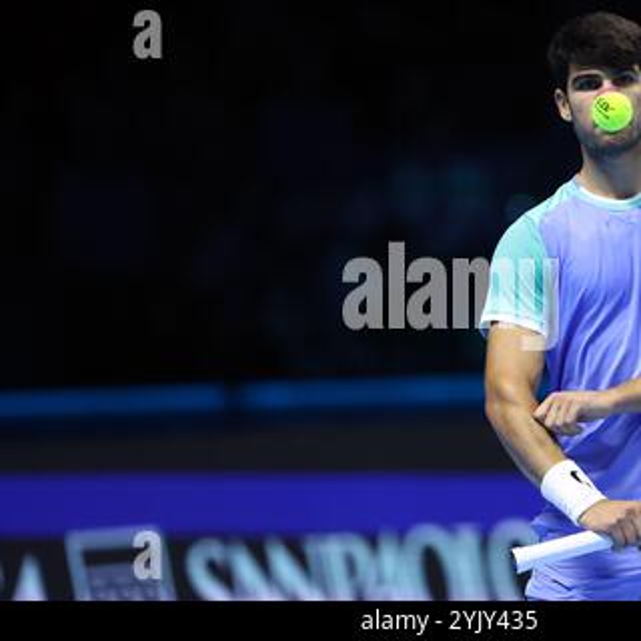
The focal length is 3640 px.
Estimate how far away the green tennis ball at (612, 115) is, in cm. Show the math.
Edge pixels: (591, 112), (634, 112)
Actual size ≈ 8.7 cm
Apparent size = 634 - 591 = 43 px
Distance from the camera = focal length × actual size / apparent size = 3640 × 8.7 / 43 = 736.5 cm
